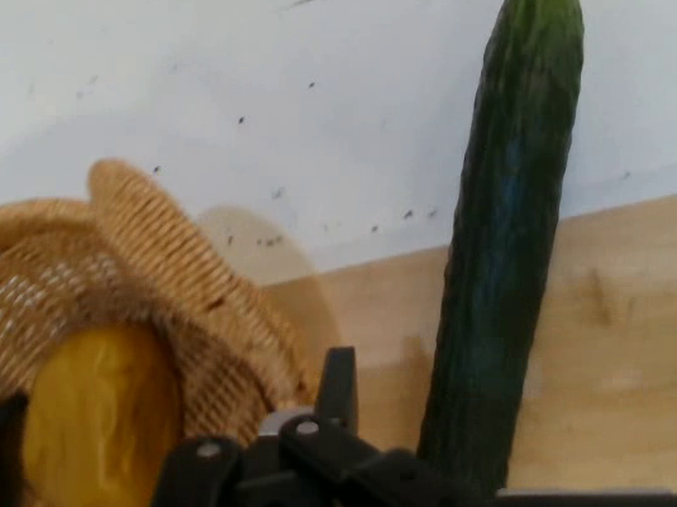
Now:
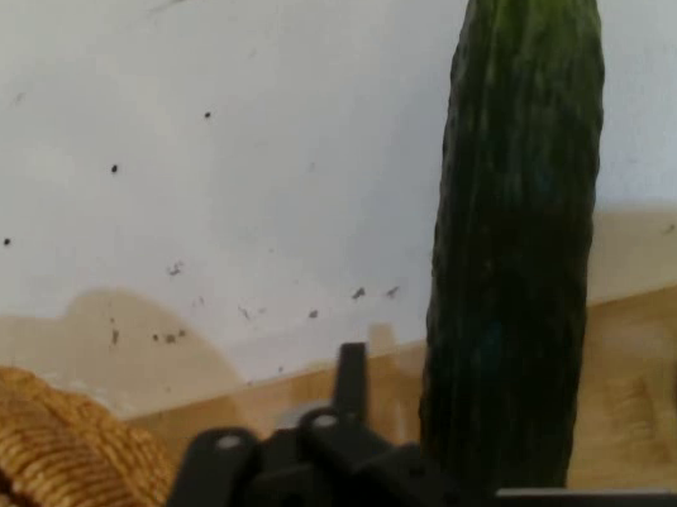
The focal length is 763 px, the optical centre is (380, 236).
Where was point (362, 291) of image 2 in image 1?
[410, 213]
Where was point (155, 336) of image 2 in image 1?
[258, 241]
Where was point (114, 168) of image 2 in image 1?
[240, 121]
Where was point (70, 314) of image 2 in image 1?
[198, 222]
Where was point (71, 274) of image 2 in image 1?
[202, 194]
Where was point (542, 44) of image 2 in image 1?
[542, 40]
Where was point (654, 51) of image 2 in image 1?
[626, 55]
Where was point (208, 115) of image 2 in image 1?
[312, 85]
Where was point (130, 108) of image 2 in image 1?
[256, 77]
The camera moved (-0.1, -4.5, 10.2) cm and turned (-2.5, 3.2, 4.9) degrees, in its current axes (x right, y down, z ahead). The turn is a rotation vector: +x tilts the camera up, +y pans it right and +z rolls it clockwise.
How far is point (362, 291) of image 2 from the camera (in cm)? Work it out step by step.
Same point in image 1: (410, 213)
Lens distortion: small
With the camera's turn undone = (410, 213) rotated by (2.5, -3.2, -4.9) degrees = (364, 179)
Parallax in y = 179 − 291 = -112 px
Pixels from centre = 179 − 236 = -57 px
Depth = (focal length × move down − pixels from centre × move ahead) ÷ parallax = (763 × (-4.5) − (-57) × 10.2) ÷ (-112) = (-3433.5 − (-581.4)) ÷ (-112) = -2852.1 ÷ (-112) = 25.5 cm
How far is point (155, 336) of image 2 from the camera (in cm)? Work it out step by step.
Same point in image 1: (258, 241)
Lens distortion: small
With the camera's turn undone = (258, 241) rotated by (2.5, -3.2, -4.9) degrees = (213, 220)
Parallax in y = 220 − 336 = -116 px
Pixels from centre = 220 − 236 = -16 px
Depth = (focal length × move down − pixels from centre × move ahead) ÷ parallax = (763 × (-4.5) − (-16) × 10.2) ÷ (-116) = (-3433.5 − (-163.2)) ÷ (-116) = -3270.3 ÷ (-116) = 28.2 cm
